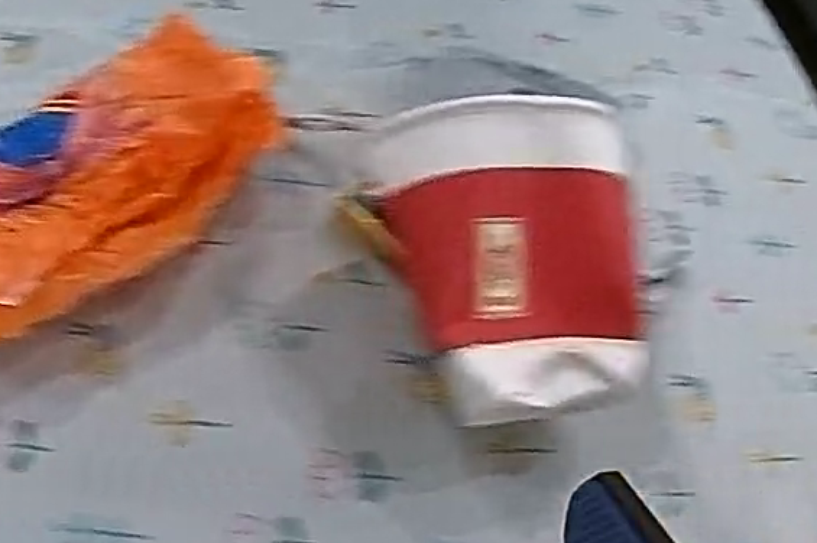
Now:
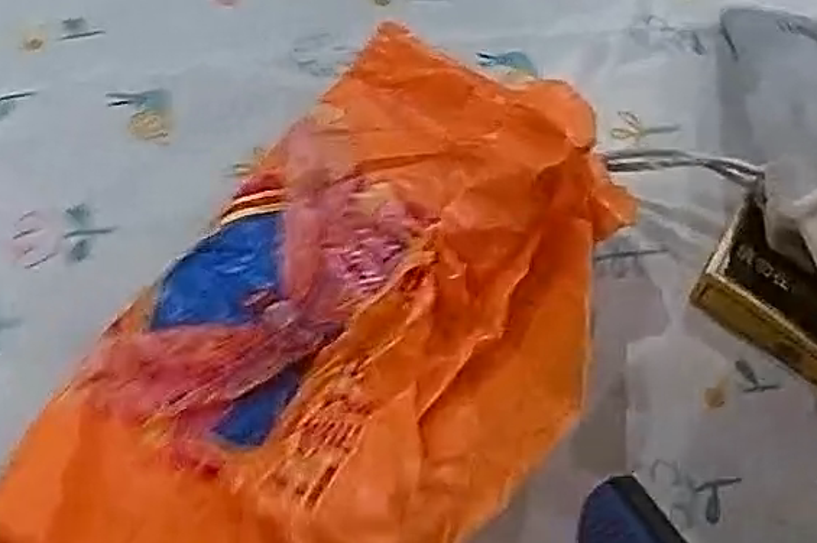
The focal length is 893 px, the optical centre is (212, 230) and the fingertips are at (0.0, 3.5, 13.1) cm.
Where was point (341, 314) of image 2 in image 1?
[82, 169]
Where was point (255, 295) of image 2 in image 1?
[41, 154]
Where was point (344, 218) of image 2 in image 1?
[109, 123]
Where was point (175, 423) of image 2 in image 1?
out of view
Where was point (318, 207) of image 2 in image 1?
[96, 114]
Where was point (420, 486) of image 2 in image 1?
[83, 253]
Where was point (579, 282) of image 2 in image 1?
[233, 175]
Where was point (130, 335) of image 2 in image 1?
out of view
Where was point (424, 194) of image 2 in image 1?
[157, 113]
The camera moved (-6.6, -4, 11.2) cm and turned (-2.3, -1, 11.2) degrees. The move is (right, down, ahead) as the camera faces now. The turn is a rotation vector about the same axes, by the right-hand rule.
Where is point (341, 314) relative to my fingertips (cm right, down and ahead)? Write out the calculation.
Same point in image 1: (82, 169)
Lens distortion: small
Corrected for the turn = (82, 169) rotated by (2.3, 1, -11.2) degrees = (85, 158)
Shift in x = 85 - 341 = -256 px
Pixels from centre = 85 - 212 = -127 px
Depth = (focal length · move right - pixels from centre · move ahead) / shift = (893 · (-6.6) - (-127) · 11.2) / (-256) = (-5893.8 - (-1422.4)) / (-256) = -4471.4 / (-256) = 17.5 cm
Right of the camera = (x - centre x) · depth / focal length = (341 - 212) · 17.5 / 893 = 2.5 cm
Down from the camera = (y - centre y) · depth / focal length = (314 - 230) · 17.5 / 893 = 1.6 cm
From the fingertips = (right, down, depth) - fingertips = (2.5, 1.6, 17.5) - (0.0, 3.5, 13.1) = (2.5, -1.9, 4.4) cm
Between the fingers? no
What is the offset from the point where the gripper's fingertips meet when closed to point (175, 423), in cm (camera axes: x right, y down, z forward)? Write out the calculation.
Same point in image 1: out of view, so can't triangulate
Depth ≈ 15.6 cm
Right of the camera = (x - centre x) · depth / focal length = (175 - 212) · 15.6 / 893 = -0.6 cm
Down from the camera = (y - centre y) · depth / focal length = (423 - 230) · 15.6 / 893 = 3.4 cm
From the fingertips = (right, down, depth) - fingertips = (-0.6, 3.4, 15.6) - (0.0, 3.5, 13.1) = (-0.6, -0.1, 2.5) cm
Between the fingers? no
